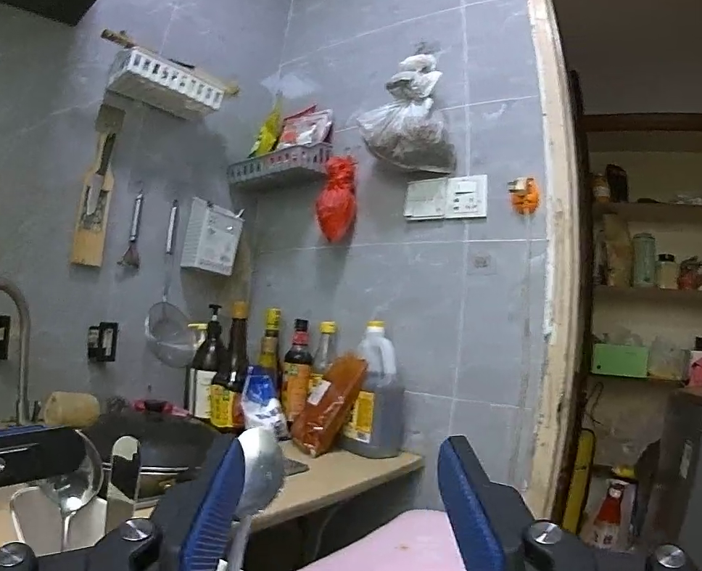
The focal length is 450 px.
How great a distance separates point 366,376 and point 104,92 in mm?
822

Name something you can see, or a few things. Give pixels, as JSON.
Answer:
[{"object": "spoon", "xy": [260, 483]}]

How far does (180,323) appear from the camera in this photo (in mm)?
972

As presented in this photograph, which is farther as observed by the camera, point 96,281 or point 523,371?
point 96,281

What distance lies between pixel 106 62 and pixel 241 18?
475 mm

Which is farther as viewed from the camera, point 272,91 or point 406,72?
point 272,91

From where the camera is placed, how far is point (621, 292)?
1714 mm

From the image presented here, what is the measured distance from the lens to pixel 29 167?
2.231ft

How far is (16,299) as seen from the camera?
55.2 cm

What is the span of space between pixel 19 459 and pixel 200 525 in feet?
0.32

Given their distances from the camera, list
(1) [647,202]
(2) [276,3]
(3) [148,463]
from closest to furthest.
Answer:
(3) [148,463] < (2) [276,3] < (1) [647,202]

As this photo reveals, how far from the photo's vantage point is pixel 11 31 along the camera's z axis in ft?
1.97

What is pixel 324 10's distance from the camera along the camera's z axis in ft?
3.83

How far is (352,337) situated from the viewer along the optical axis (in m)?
0.95

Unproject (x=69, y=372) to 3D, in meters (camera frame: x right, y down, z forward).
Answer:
(-0.561, 0.162, 0.751)

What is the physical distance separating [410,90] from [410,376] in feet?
1.91

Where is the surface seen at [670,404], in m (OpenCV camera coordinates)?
(1.072, 0.364, 1.168)

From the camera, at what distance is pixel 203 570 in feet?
0.24
